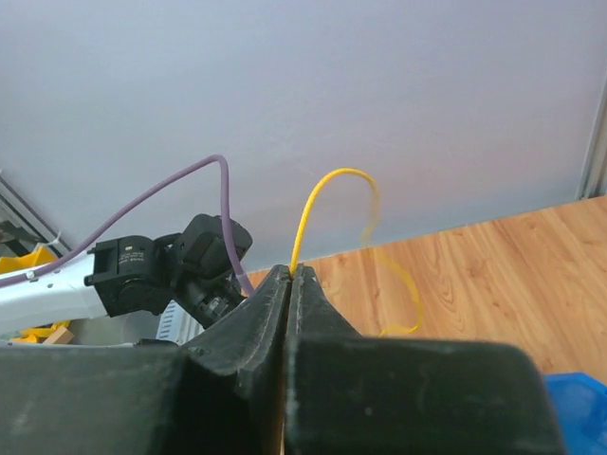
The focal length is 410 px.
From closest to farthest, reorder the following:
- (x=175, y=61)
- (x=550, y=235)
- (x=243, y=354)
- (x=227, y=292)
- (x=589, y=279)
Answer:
(x=243, y=354), (x=227, y=292), (x=175, y=61), (x=589, y=279), (x=550, y=235)

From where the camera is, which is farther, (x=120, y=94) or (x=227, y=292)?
(x=120, y=94)

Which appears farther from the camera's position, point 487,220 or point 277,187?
point 487,220

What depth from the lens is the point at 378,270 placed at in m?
0.75

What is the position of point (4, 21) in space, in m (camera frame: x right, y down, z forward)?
(-0.398, -0.274, 0.534)

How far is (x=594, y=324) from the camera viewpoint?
576 millimetres

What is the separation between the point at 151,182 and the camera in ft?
2.38

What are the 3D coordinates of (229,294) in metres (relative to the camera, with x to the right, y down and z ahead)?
(-0.088, 0.079, 0.480)

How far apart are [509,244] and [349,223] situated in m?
0.29

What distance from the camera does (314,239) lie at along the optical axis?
0.83 metres

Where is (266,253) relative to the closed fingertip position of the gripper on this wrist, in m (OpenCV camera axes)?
(-0.073, 0.038, 0.711)

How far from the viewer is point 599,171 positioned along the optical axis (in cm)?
71.6

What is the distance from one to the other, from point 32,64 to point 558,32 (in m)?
0.75

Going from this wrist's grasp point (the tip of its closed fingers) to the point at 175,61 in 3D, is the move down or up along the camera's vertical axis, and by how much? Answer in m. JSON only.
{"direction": "up", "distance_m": 0.256}

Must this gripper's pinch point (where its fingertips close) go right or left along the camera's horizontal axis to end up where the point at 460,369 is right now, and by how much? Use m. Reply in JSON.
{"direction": "right", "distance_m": 0.018}

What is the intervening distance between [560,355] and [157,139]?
26.94 inches

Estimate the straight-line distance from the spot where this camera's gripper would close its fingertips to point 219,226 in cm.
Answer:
32.3

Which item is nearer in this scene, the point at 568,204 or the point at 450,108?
the point at 450,108

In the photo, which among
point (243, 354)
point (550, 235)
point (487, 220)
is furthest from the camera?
point (487, 220)

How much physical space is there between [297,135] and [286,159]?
51 mm

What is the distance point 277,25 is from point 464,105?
0.32 metres

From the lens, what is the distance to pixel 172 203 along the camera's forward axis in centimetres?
76.1

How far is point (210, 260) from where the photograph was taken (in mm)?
451

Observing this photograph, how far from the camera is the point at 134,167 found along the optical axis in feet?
2.30

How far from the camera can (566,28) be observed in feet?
1.85

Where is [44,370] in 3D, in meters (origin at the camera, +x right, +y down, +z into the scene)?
(-0.021, 0.012, 0.033)

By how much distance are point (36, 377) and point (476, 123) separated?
72.5 cm
